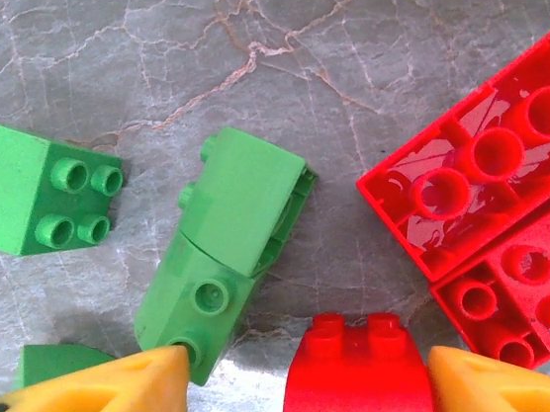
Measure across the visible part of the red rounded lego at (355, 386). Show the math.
Actual size ≈ 3.1 cm
Edge pixels: (286, 386), (430, 386)
Size in the image = 430 − 286 = 144 px
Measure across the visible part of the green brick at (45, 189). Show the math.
Actual size ≈ 3.1 cm
Edge pixels: (27, 255), (58, 144)
Size in the image = √((58 − 27)² + (255 − 144)²) = 115 px
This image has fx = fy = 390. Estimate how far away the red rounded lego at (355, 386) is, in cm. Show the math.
Distance from the camera = focal length × actual size ÷ size in the image = 390 × 3.1 ÷ 144 = 8.4 cm
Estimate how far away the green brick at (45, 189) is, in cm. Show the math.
Distance from the camera = focal length × actual size ÷ size in the image = 390 × 3.1 ÷ 115 = 10.5 cm
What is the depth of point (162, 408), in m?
0.077
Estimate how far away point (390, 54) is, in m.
0.118
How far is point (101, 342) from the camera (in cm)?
13.2
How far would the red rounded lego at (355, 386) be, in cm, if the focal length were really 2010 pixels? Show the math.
Distance from the camera = focal length × actual size ÷ size in the image = 2010 × 3.1 ÷ 144 = 43.3 cm
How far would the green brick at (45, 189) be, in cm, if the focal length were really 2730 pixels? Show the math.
Distance from the camera = focal length × actual size ÷ size in the image = 2730 × 3.1 ÷ 115 = 73.6 cm
